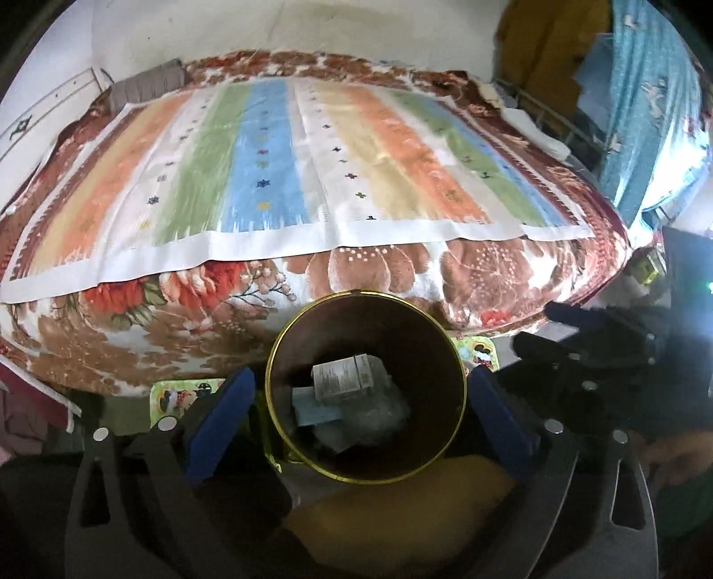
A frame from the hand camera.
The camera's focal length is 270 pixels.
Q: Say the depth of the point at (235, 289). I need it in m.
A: Roughly 0.30 metres from the viewpoint.
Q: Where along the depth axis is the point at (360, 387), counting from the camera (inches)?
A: The camera is 17 inches from the point at (360, 387).
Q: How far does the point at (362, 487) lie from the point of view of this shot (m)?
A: Roughly 0.29 metres from the viewpoint.
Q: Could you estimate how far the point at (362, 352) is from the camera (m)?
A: Roughly 0.49 metres from the viewpoint.
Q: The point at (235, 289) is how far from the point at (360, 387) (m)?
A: 0.25 metres or so.
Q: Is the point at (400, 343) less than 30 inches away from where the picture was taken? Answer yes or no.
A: yes
